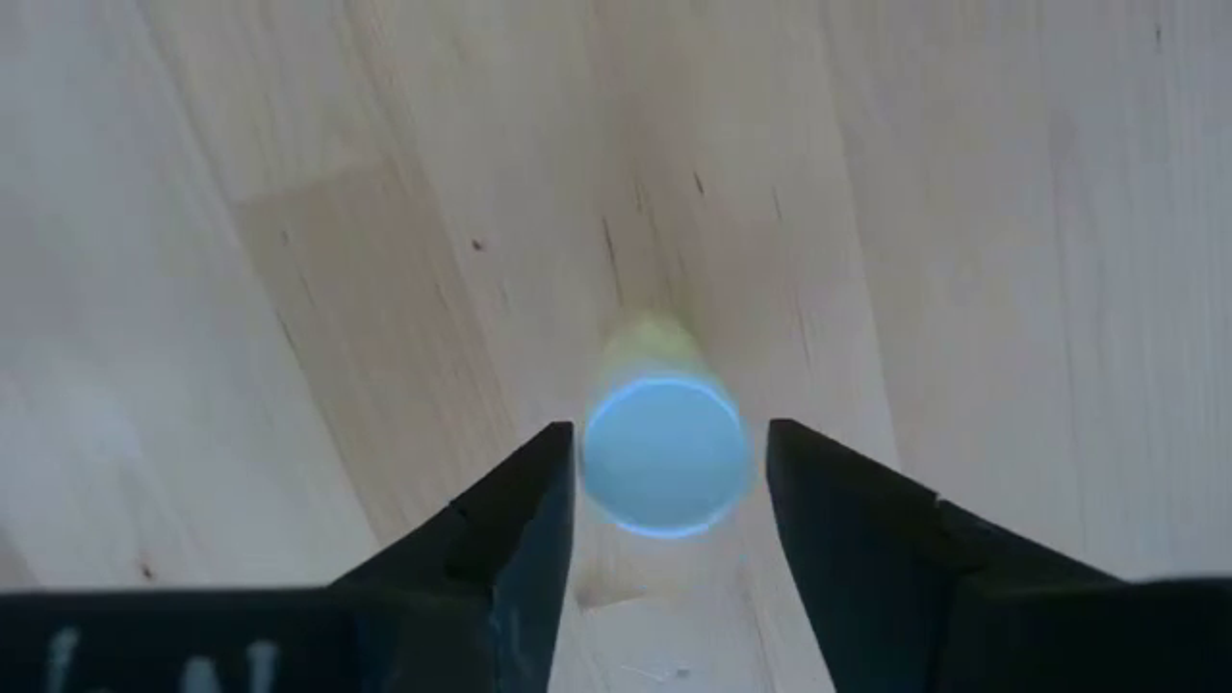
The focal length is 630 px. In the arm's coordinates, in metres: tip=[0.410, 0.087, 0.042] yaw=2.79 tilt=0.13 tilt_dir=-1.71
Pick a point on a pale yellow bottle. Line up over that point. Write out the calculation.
Pale yellow bottle: at (665, 436)
Spot straight below the gripper: (675, 447)
Error right in the picture ~ -0.002 m
Error up in the picture ~ 0.006 m
Picture right, in the arm's axes = (cos(yaw), sin(yaw)) = (cos(2.79), sin(2.79)) = (-0.939, 0.344)
Picture up, in the arm's axes = (-sin(yaw), cos(yaw)) = (-0.344, -0.939)
Move = error right * picture right + error up * picture up = -0.002 * (-0.939, 0.344) + 0.006 * (-0.344, -0.939) = (0.000, -0.006) m
Target = tip + move = (0.410, 0.087) + (0.000, -0.006) = (0.410, 0.081) m
Length of the move = sqrt(0.000**2 + (-0.006)**2) = 0.006 m
Lined up already (within 0.02 m)? 0.006 < 0.02, so yes
